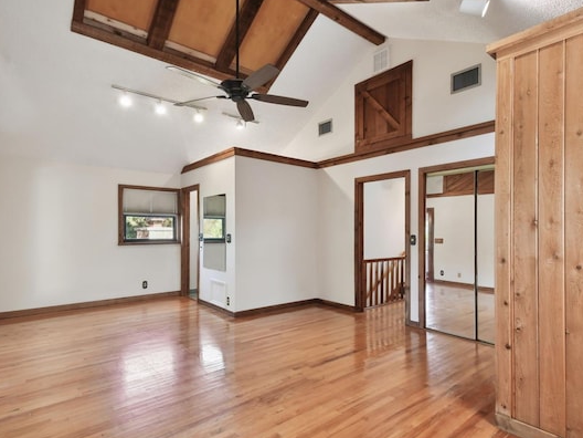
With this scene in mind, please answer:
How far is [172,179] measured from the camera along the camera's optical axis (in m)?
6.91

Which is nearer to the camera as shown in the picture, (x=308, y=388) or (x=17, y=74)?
(x=308, y=388)

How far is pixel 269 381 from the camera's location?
304cm

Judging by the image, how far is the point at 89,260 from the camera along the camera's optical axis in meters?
5.99

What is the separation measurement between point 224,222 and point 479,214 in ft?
12.0

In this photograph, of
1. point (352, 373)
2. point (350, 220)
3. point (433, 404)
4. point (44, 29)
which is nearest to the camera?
point (433, 404)

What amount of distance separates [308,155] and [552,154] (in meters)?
4.85

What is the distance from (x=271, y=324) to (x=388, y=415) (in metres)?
2.61

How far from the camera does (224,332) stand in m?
4.51

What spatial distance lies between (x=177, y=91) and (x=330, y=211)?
122 inches

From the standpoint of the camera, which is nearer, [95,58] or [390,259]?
[95,58]

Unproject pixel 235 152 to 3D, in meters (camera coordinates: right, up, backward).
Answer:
(-0.84, 1.02, -5.31)

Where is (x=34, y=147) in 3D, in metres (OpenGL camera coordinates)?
(-3.86, 1.07, -5.37)

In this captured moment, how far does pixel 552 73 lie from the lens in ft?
6.85

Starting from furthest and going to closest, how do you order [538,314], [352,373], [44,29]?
1. [44,29]
2. [352,373]
3. [538,314]

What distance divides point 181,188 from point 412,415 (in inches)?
229

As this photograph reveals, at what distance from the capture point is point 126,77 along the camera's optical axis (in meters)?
4.72

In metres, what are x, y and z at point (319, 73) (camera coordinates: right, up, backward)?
(0.48, 2.43, -5.80)

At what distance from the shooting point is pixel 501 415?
226 centimetres

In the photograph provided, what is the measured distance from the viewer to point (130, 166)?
6330 millimetres

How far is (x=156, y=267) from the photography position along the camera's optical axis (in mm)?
6661

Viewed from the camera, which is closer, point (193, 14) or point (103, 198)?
point (193, 14)

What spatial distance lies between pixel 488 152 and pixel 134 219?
586 centimetres
